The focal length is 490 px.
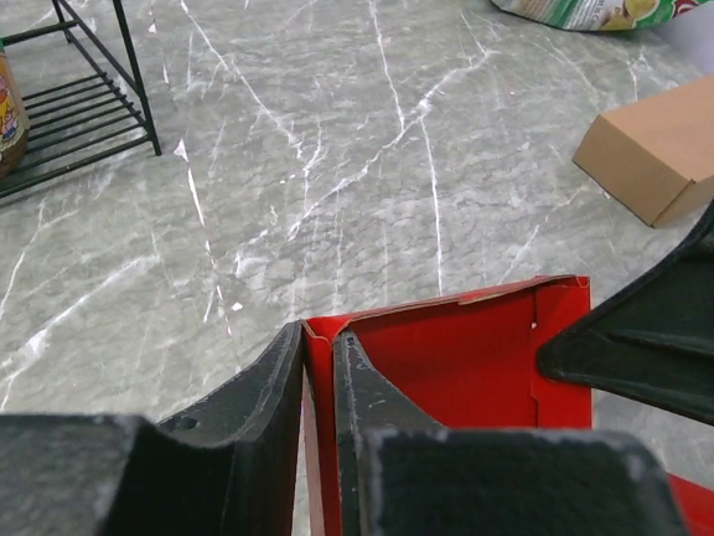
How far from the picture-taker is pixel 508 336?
8.53 inches

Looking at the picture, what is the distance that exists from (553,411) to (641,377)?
0.141ft

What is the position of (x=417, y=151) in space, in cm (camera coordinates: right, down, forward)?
(5.3, -10.2, 43.3)

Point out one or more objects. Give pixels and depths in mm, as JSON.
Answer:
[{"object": "brown cardboard box", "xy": [671, 147], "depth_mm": 393}]

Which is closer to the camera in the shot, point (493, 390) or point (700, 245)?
point (700, 245)

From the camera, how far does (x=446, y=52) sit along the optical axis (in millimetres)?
540

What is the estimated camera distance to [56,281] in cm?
31.2

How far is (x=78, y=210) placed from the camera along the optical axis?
1.144 ft

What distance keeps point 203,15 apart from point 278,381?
0.548 m

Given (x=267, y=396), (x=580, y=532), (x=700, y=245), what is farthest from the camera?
(x=700, y=245)

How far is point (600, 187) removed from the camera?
1.425 ft

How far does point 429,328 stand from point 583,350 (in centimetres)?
6.8

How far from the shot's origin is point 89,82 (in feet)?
1.431

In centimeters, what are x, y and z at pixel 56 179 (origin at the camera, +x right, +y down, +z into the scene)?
(-23.1, -6.8, 36.4)

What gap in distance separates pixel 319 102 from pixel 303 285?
0.691 feet

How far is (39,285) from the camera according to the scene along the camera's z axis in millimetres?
308

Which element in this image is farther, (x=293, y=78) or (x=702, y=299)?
(x=293, y=78)

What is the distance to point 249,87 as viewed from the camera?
1.514ft
